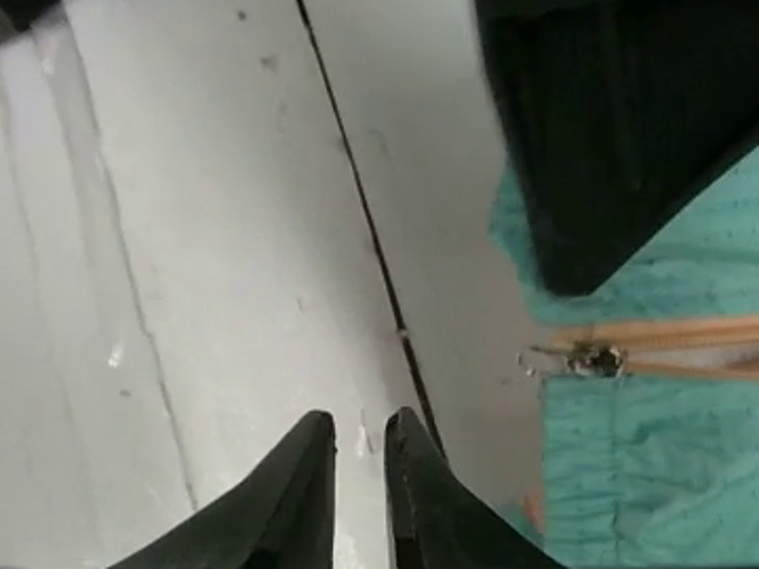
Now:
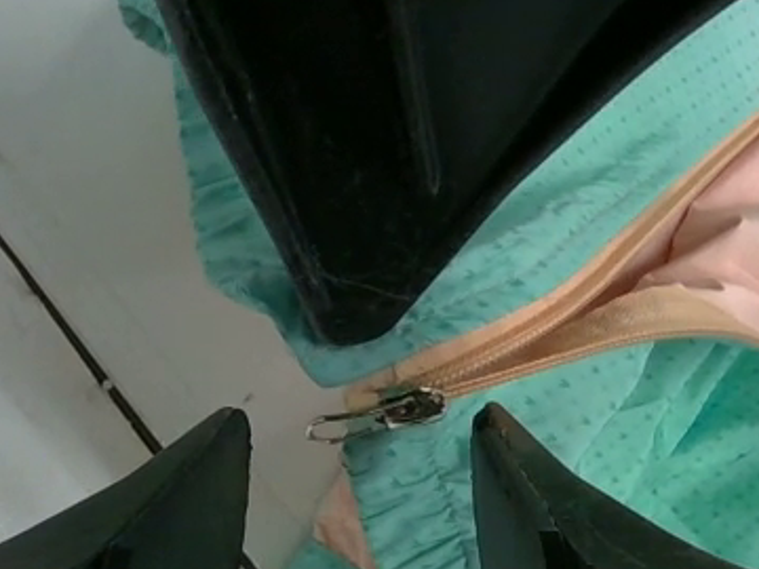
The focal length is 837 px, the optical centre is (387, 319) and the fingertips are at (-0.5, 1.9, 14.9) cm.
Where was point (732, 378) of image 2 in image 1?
out of view
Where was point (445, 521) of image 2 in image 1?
[608, 479]
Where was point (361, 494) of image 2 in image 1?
[546, 427]
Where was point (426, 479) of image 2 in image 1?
[603, 439]
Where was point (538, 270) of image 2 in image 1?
[736, 296]
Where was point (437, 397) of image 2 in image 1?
[617, 359]
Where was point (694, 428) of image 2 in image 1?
out of view
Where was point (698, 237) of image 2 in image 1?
out of view
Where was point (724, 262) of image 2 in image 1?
out of view
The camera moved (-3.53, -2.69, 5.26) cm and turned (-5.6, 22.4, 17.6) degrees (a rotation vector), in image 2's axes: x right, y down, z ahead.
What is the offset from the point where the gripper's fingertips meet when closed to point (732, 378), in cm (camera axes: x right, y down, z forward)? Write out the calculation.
In image 1: out of view, so can't triangulate
Estimated depth ≈ 28.5 cm
Right of the camera = (x − centre x) × depth ÷ focal length = (732 − 387) × 28.5 ÷ 837 = 11.7 cm
Down from the camera = (y − centre y) × depth ÷ focal length = (378 − 319) × 28.5 ÷ 837 = 2.0 cm
Offset = (right, down, depth) − fingertips = (11.7, 2.0, 28.5) − (-0.5, 1.9, 14.9) = (12.2, 0.1, 13.6) cm
Between the fingers? no
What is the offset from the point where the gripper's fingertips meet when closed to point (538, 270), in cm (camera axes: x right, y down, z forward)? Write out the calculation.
In image 1: (736, 296)
Lens distortion: small
Without the rotation = (736, 296) rotated by (5.6, -22.4, -17.6) degrees = (363, 169)
Parallax in x = 363 − 538 = -175 px
Pixels from centre = 363 − 387 = -24 px
Depth = (focal length × move right − pixels from centre × move ahead) ÷ parallax = (837 × (-3.53) − (-24) × 5.26) ÷ (-175) = (-2954.61 − (-126.24)) ÷ (-175) = -2828.37 ÷ (-175) = 16.2 cm
Right of the camera = (x − centre x) × depth ÷ focal length = (538 − 387) × 16.2 ÷ 837 = 2.9 cm
Down from the camera = (y − centre y) × depth ÷ focal length = (270 − 319) × 16.2 ÷ 837 = -0.9 cm
Offset = (right, down, depth) − fingertips = (2.9, -0.9, 16.2) − (-0.5, 1.9, 14.9) = (3.4, -2.8, 1.3) cm
Between the fingers? no
